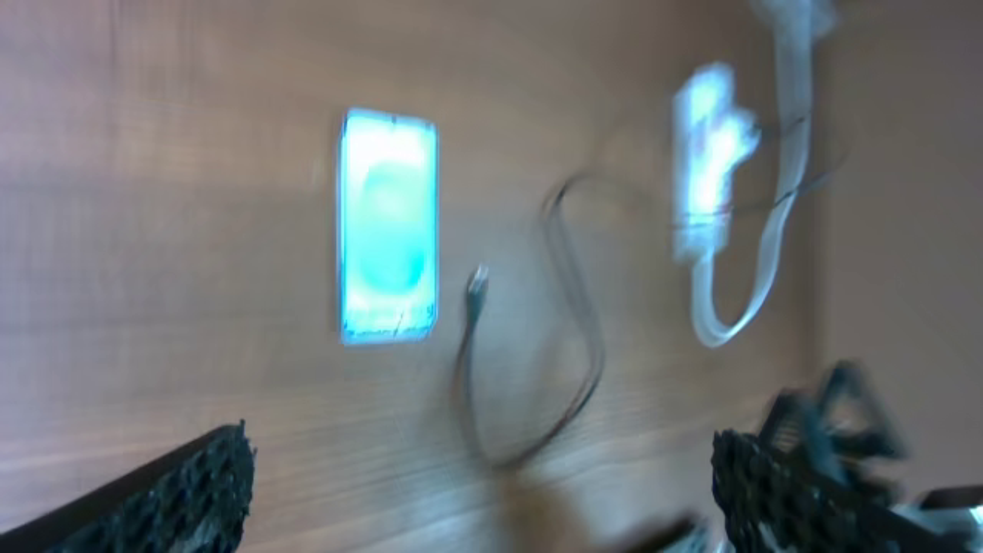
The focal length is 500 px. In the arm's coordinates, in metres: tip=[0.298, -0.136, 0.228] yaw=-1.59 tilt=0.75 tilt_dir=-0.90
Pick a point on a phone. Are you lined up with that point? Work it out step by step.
Phone: at (387, 151)
Spot straight below the gripper: (247, 331)
Gap right in the picture ~ 0.088 m
Gap up in the picture ~ 0.119 m
Picture right, in the arm's axes = (cos(yaw), sin(yaw)) = (cos(-1.59), sin(-1.59)) = (-0.019, -1.000)
Picture up, in the arm's axes = (-sin(yaw), cos(yaw)) = (1.000, -0.019)
Move = gap right * picture right + gap up * picture up = 0.088 * (-0.019, -1.000) + 0.119 * (1.000, -0.019) = (0.117, -0.090) m
Target = tip + move = (0.298, -0.136) + (0.117, -0.090) = (0.415, -0.226) m
Distance to move = sqrt(0.117**2 + (-0.090)**2) = 0.148 m
Lined up (within 0.02 m)? 0.148 >= 0.02, so no
